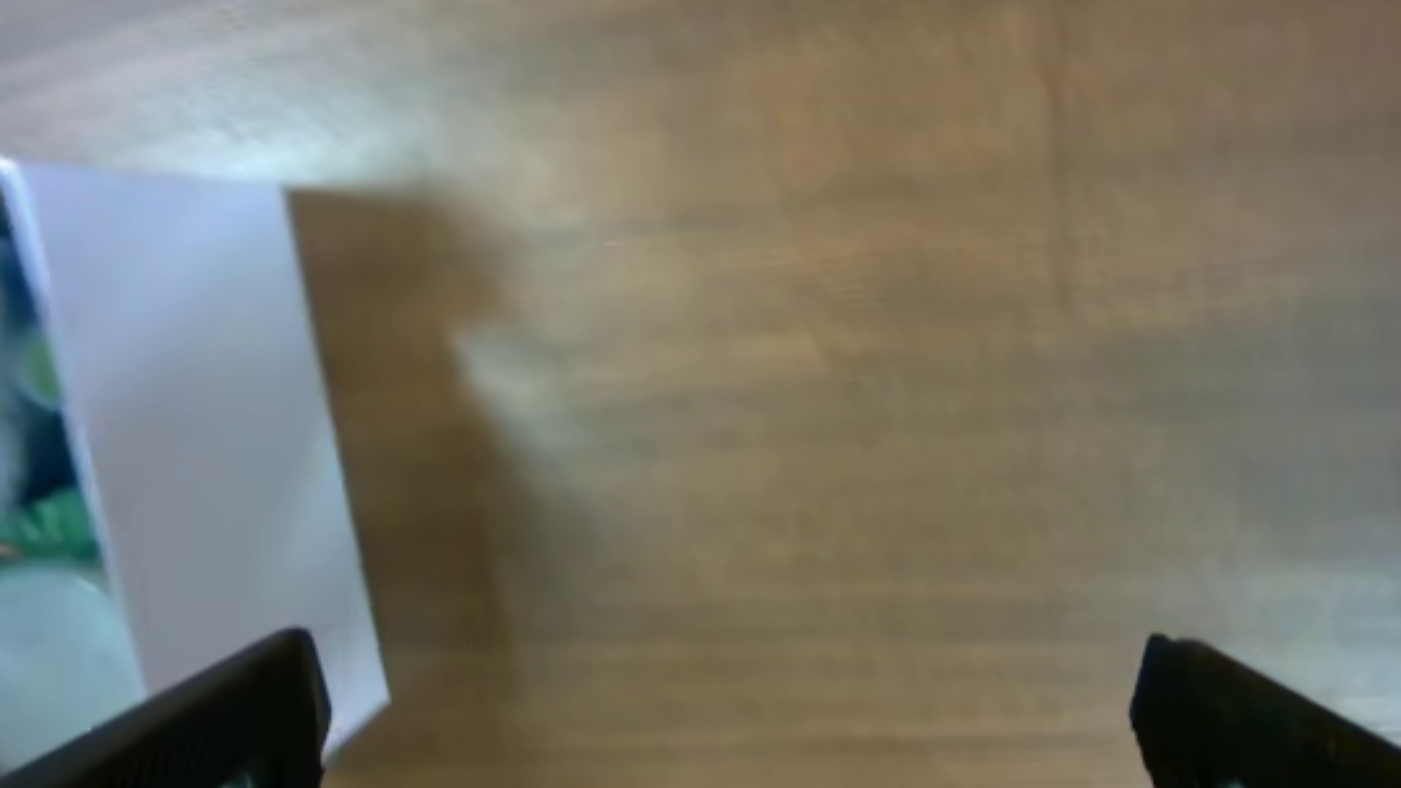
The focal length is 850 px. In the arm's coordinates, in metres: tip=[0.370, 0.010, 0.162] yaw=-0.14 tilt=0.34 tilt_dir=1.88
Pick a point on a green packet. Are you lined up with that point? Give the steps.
Green packet: at (43, 533)
Going straight down, the gripper lands at: (837, 409)
Offset right in the picture ~ -0.209 m
Offset up in the picture ~ -0.028 m
Picture right, in the arm's axes = (cos(yaw), sin(yaw)) = (cos(-0.14), sin(-0.14)) = (0.990, -0.140)
Picture up, in the arm's axes = (-sin(yaw), cos(yaw)) = (0.140, 0.990)
Move = offset right * picture right + offset up * picture up = -0.209 * (0.990, -0.140) + (-0.028) * (0.140, 0.990) = (-0.211, 0.002) m
Goal = tip + move = (0.370, 0.010) + (-0.211, 0.002) = (0.159, 0.012) m
Length of the move = sqrt((-0.211)**2 + 0.002**2) = 0.211 m
Lined up (within 0.02 m)? 0.211 >= 0.02, so no
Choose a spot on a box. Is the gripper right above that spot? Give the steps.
Box: at (160, 257)
Going straight down, the gripper lands at: (837, 409)
Offset right in the picture ~ -0.187 m
Offset up in the picture ~ 0.045 m
Picture right, in the arm's axes = (cos(yaw), sin(yaw)) = (cos(-0.14), sin(-0.14)) = (0.990, -0.140)
Picture up, in the arm's axes = (-sin(yaw), cos(yaw)) = (0.140, 0.990)
Move = offset right * picture right + offset up * picture up = -0.187 * (0.990, -0.140) + 0.045 * (0.140, 0.990) = (-0.179, 0.071) m
Goal = tip + move = (0.370, 0.010) + (-0.179, 0.071) = (0.191, 0.081) m
Length of the move = sqrt((-0.179)**2 + 0.071**2) = 0.193 m
Lined up (within 0.02 m)? 0.193 >= 0.02, so no
